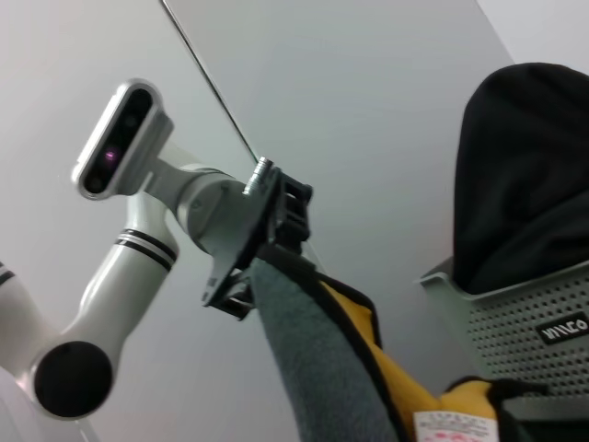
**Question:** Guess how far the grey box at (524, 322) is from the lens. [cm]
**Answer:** 53.6 cm

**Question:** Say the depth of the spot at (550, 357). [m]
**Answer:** 0.531 m

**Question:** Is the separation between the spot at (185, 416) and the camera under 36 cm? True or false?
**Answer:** false

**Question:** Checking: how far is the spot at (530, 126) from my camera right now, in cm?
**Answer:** 51.6 cm

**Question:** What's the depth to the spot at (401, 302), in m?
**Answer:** 0.757 m

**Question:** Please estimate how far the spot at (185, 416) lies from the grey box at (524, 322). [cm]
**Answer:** 44.7 cm

